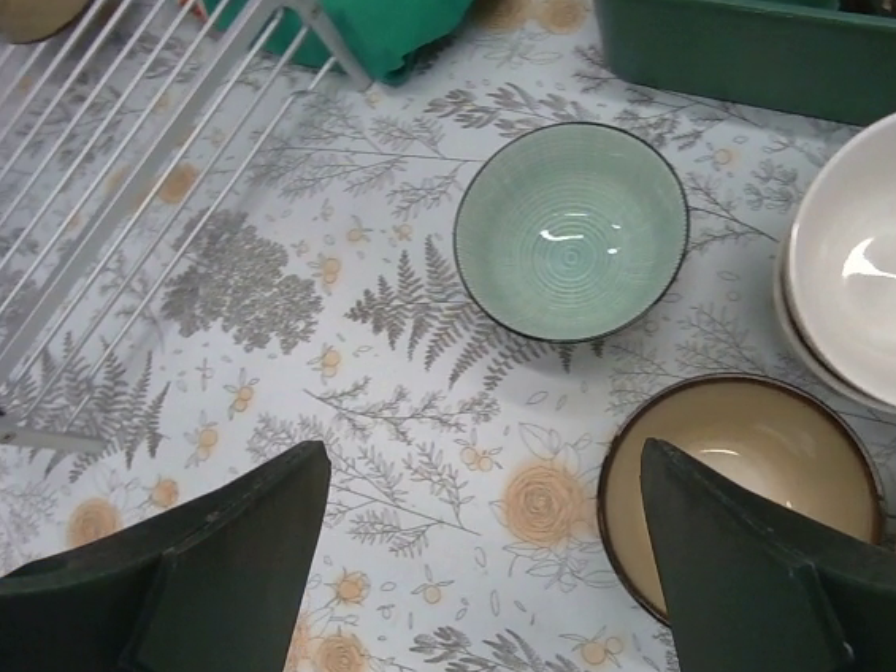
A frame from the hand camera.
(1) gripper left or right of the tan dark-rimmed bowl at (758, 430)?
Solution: left
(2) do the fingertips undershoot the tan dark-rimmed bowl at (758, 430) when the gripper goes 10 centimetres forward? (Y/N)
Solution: N
